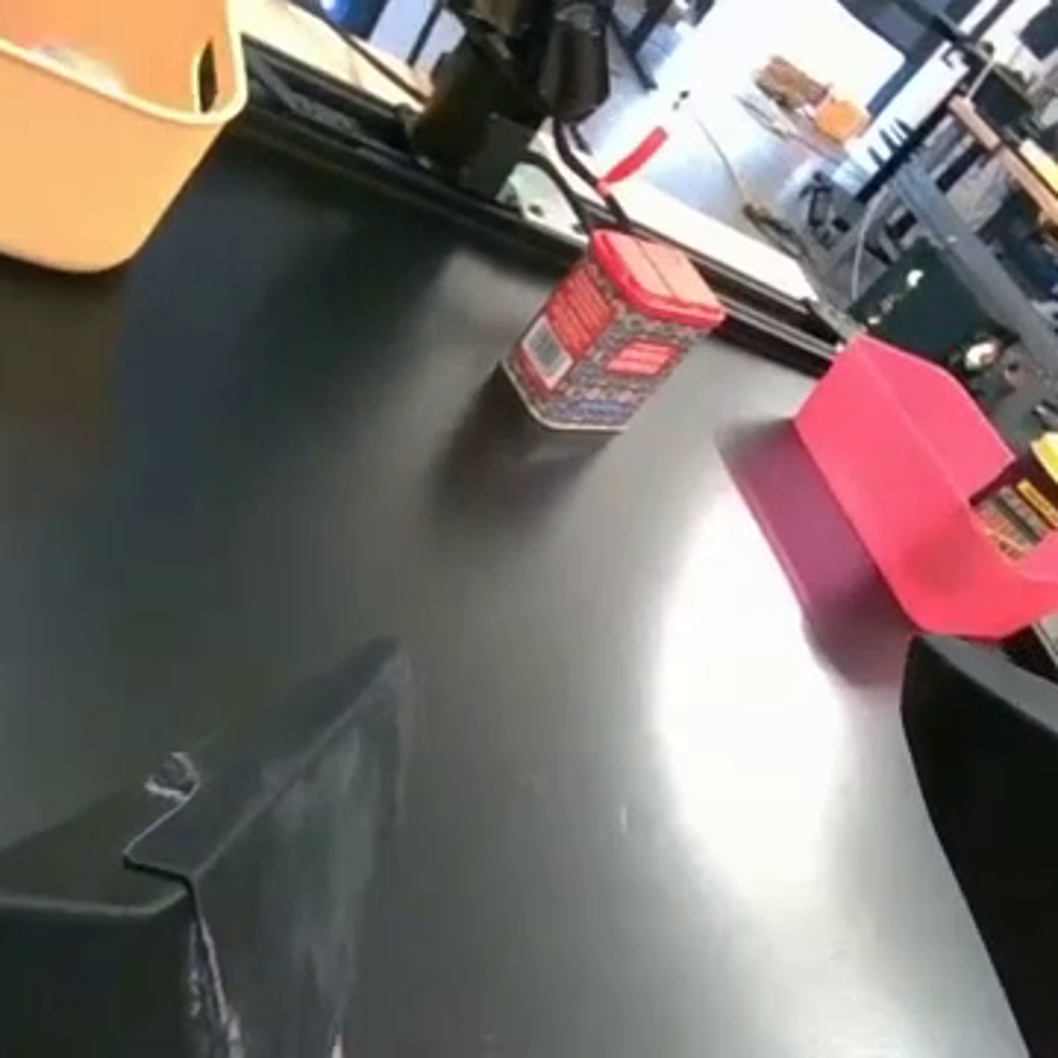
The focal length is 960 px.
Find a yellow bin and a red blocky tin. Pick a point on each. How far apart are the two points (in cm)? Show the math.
Yellow bin: at (1, 121), depth ≈ 26.9 cm
Red blocky tin: at (630, 310), depth ≈ 40.6 cm
Offset in the image plane ≈ 18.6 cm
Depth offset = 40.6 − 26.9 = 13.7 cm
Straight-line distance = √(offset in the image plane² + depth offset²) = √(18.6² + 13.7²) = 23.1 cm
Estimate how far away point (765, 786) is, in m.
0.374
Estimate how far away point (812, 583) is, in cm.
50.2
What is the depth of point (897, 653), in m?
0.509
